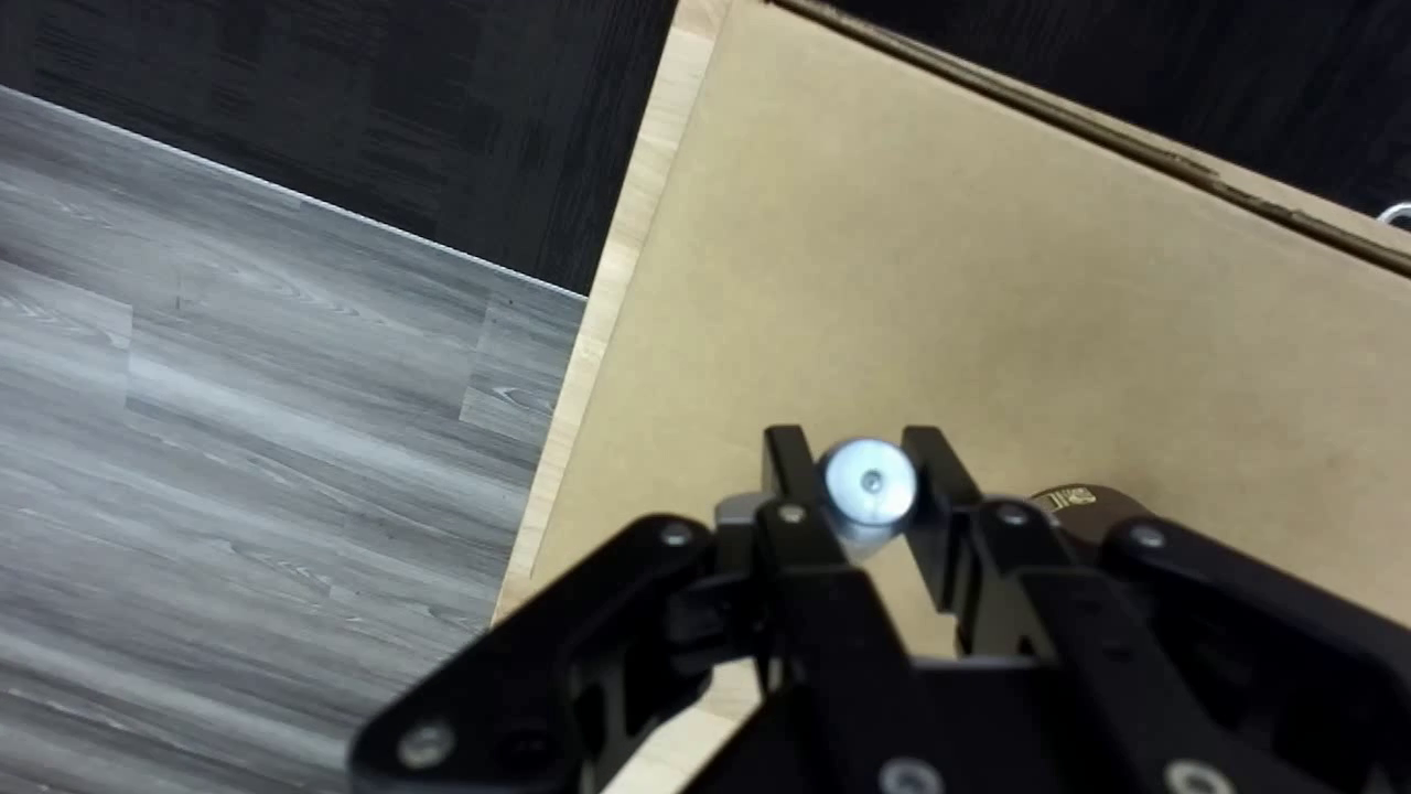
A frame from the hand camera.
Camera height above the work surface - 24.7 cm
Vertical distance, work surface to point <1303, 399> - 0.0 cm
